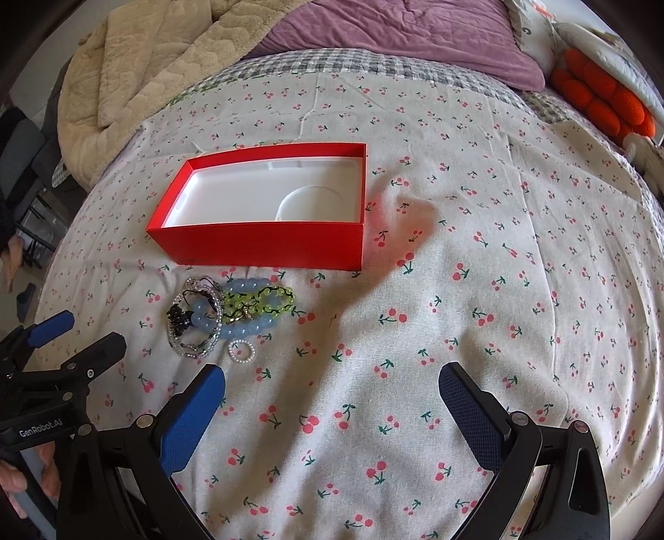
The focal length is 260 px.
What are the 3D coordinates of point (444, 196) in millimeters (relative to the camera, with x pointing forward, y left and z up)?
(224, -110, 95)

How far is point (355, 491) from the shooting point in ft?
0.423

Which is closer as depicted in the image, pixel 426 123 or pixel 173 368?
pixel 173 368

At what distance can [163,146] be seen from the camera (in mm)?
293

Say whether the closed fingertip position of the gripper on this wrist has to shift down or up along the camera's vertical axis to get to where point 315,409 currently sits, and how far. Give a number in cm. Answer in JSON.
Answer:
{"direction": "down", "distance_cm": 3.5}

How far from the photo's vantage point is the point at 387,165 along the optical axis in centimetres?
25.0

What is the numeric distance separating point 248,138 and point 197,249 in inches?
7.87

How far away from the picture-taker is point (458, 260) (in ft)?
0.578

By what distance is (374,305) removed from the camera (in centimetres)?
17.2

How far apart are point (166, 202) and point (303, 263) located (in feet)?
0.463

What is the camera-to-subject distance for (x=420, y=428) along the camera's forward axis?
0.477 ft

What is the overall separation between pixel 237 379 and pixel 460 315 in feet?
0.563

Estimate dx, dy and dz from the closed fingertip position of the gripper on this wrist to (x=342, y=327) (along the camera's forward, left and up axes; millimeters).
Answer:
(39, -5, 14)

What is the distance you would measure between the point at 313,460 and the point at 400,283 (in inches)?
5.31

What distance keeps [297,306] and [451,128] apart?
29.7 centimetres

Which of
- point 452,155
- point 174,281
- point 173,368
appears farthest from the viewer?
point 452,155

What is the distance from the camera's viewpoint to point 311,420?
0.465ft

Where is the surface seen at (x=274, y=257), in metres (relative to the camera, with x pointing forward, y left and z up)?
(0.192, 0.045, 0.027)

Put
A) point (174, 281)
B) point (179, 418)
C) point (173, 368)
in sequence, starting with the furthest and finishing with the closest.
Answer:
point (174, 281) > point (173, 368) > point (179, 418)

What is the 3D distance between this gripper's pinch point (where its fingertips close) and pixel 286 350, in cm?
6.1

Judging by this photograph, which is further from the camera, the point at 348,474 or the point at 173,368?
the point at 173,368

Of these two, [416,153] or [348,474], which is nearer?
[348,474]

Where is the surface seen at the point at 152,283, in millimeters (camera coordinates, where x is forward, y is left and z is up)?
(208, 179, 9)

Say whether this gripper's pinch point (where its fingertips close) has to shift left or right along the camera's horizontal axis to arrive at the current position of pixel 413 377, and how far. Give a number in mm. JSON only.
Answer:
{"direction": "right", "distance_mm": 53}

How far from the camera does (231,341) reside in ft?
0.600

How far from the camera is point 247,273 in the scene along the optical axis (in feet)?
0.684

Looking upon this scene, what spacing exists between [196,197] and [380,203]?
0.569 feet
